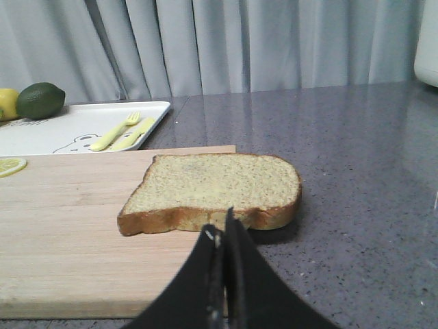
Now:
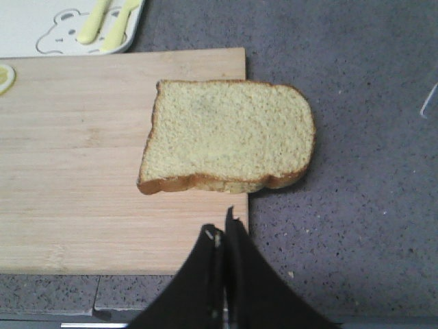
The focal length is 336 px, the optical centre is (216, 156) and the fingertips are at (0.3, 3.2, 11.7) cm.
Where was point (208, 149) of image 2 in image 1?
[194, 192]
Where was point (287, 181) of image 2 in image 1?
[274, 215]
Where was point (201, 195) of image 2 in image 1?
[184, 235]
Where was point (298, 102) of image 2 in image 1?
[282, 165]
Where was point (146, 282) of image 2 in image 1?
[106, 327]
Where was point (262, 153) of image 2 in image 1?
[248, 193]
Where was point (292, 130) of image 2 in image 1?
[278, 181]
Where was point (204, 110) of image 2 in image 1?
[194, 170]
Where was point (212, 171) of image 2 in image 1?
[197, 205]
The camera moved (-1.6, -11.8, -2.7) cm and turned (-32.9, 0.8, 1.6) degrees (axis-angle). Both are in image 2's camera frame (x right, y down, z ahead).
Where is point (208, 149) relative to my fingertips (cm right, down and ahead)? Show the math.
In image 1: (194, 192)
Lens distortion: small
Corrected for the turn = (194, 192) rotated by (32.9, -0.8, -1.6) degrees = (185, -13)
Parallax in y = -13 - 149 = -162 px
Pixels from centre = -13 - 156 = -169 px
Depth = (focal length * move down - pixels from centre * move ahead) / parallax = (336 * (-11.8) - (-169) * (-2.7)) / (-162) = (-3964.8 - 456.3) / (-162) = -4421.1 / (-162) = 27.3 cm
Right of the camera = (x - centre x) * depth / focal length = (208 - 216) * 27.3 / 336 = -0.7 cm
Down from the camera = (y - centre y) * depth / focal length = (149 - 156) * 27.3 / 336 = -0.6 cm
From the fingertips = (right, down, depth) - fingertips = (-0.7, -0.6, 27.3) - (0.3, 3.2, 11.7) = (-1.0, -3.8, 15.6) cm
Between the fingers? no
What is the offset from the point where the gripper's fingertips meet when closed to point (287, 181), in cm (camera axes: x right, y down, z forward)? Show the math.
In image 1: (274, 215)
Lens distortion: small
Corrected for the turn = (274, 215) rotated by (32.9, -0.8, -1.6) degrees = (272, 12)
Parallax in y = 12 - 181 = -169 px
Pixels from centre = 12 - 156 = -144 px
Depth = (focal length * move down - pixels from centre * move ahead) / parallax = (336 * (-11.8) - (-144) * (-2.7)) / (-169) = (-3964.8 - 388.8) / (-169) = -4353.6 / (-169) = 25.8 cm
Right of the camera = (x - centre x) * depth / focal length = (287 - 216) * 25.8 / 336 = 5.5 cm
Down from the camera = (y - centre y) * depth / focal length = (181 - 156) * 25.8 / 336 = 1.9 cm
From the fingertips = (right, down, depth) - fingertips = (5.5, 1.9, 25.8) - (0.3, 3.2, 11.7) = (5.2, -1.3, 14.1) cm
Between the fingers? no
